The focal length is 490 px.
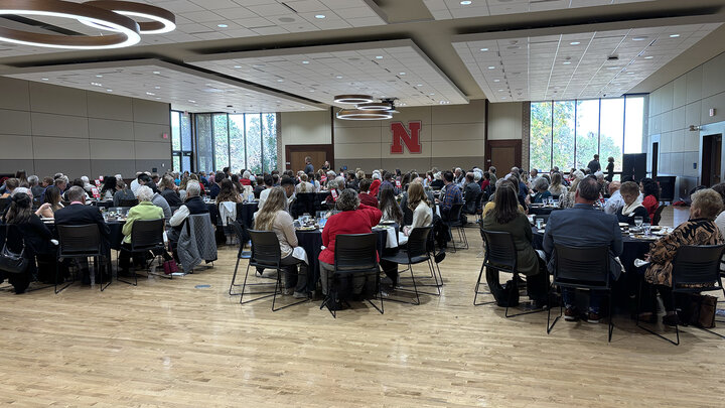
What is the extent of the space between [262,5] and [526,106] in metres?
16.1

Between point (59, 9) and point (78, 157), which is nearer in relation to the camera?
point (59, 9)

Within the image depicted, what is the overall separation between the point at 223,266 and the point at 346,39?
6.15m

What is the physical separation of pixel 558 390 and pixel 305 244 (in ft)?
10.3

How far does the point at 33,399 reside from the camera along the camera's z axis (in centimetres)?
348

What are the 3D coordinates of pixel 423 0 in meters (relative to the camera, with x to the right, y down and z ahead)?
(0.97, -3.23, 7.80)

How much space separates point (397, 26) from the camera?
10.2 m

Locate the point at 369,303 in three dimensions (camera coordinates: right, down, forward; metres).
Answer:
(0.08, 1.16, 5.70)

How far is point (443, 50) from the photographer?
12680mm

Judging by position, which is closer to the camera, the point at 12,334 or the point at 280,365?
the point at 280,365

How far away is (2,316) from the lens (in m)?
5.37

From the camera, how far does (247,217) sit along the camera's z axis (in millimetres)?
9398

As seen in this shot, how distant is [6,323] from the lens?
16.8ft

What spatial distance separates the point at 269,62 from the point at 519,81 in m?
7.54

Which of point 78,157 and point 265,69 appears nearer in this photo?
point 265,69

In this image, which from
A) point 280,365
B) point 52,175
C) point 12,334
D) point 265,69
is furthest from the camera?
point 52,175

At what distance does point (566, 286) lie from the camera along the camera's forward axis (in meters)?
4.47

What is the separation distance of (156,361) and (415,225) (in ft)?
11.3

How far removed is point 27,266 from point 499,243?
18.8 ft

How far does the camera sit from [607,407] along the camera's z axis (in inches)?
127

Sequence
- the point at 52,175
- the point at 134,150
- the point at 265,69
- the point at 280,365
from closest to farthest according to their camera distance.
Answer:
the point at 280,365 → the point at 265,69 → the point at 52,175 → the point at 134,150

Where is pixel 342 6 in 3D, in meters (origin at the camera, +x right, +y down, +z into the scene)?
(-0.32, -3.20, 7.94)

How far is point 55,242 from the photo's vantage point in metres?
6.32
